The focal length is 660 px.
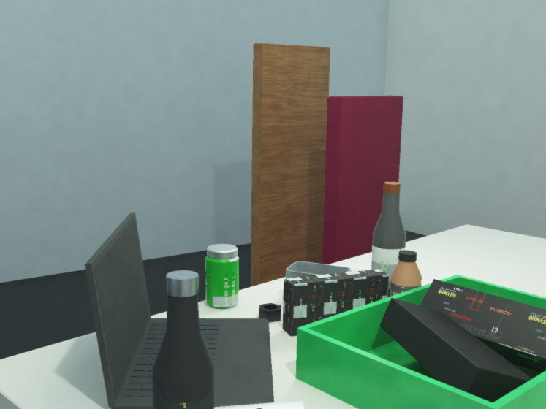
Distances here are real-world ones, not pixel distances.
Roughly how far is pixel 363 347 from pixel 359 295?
0.122 m

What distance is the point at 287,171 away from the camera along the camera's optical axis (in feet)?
8.099

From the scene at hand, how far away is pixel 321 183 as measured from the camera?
2621 millimetres

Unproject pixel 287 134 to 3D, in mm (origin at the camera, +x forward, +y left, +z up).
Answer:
(2439, -54, 260)

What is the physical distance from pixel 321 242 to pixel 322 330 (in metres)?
1.736

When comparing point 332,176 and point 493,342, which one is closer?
point 493,342

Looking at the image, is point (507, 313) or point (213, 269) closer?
point (507, 313)

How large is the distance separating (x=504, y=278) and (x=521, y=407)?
71.3cm

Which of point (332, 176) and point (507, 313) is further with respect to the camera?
point (332, 176)

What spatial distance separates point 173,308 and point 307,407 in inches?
12.35

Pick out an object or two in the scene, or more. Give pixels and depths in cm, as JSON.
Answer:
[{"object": "bottle", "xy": [183, 360], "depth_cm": 61.8}, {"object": "box", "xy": [451, 351], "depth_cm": 83.1}, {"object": "nut", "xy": [270, 312], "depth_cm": 113.7}, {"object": "laptop", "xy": [144, 334], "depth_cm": 104.8}]

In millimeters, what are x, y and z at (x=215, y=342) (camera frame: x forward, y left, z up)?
(1017, 89, -213)

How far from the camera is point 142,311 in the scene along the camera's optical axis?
105.6cm

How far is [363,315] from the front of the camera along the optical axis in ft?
3.280

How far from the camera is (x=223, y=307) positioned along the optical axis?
3.918 feet

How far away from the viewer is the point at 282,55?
7.743ft

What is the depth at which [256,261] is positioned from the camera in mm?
2448

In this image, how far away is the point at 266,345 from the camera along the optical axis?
1.015 metres
